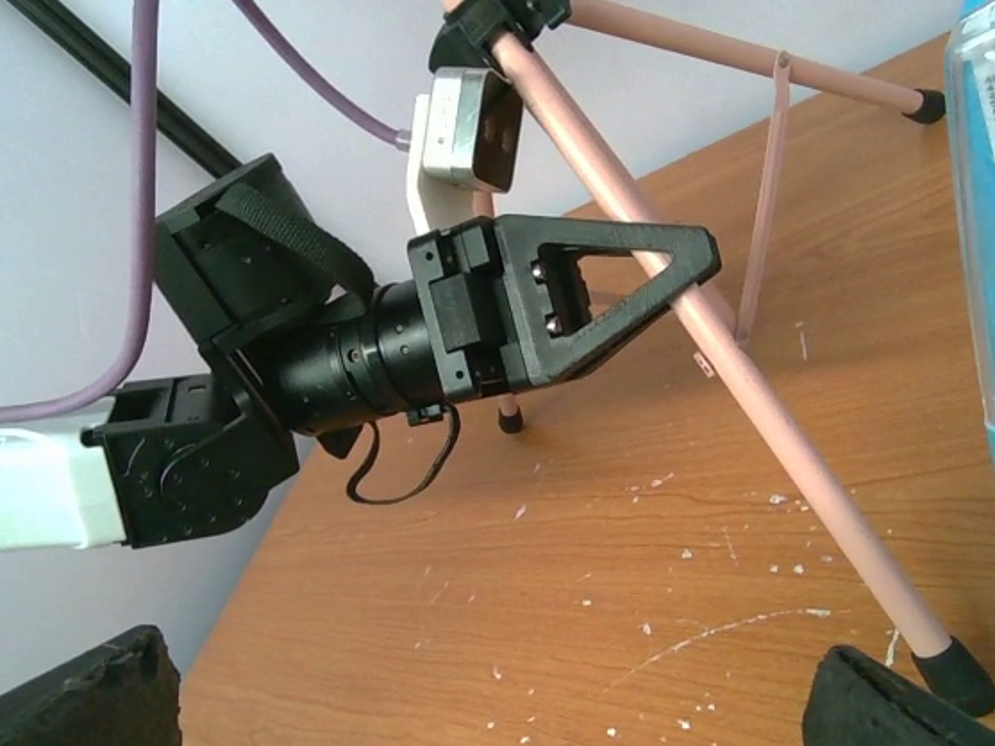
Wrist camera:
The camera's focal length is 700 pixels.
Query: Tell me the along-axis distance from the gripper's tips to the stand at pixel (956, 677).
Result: 10.7 centimeters
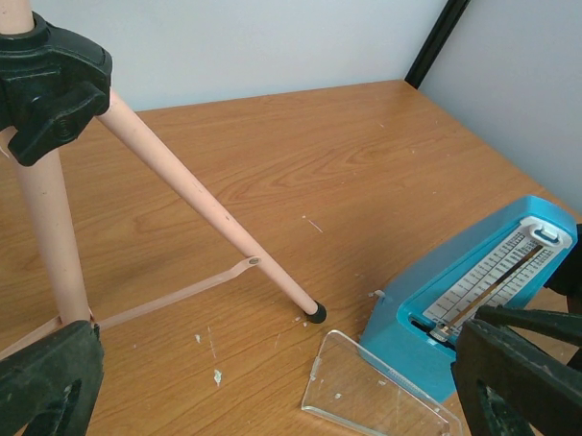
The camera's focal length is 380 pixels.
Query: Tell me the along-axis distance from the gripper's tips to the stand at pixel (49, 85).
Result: 6.2 centimeters
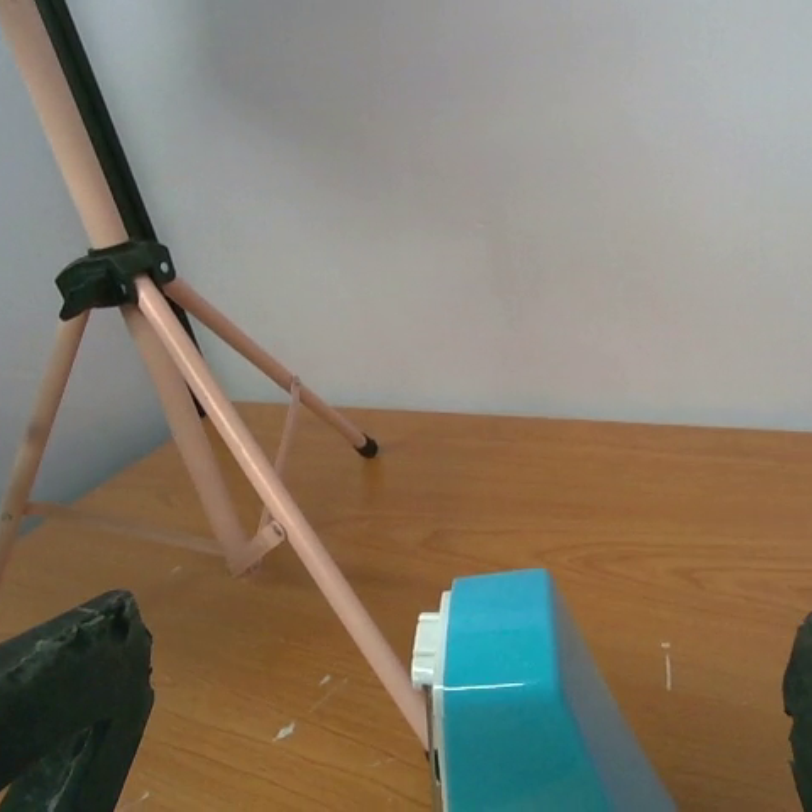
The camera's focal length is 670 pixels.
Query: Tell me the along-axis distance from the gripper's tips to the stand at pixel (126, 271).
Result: 26.4 centimeters
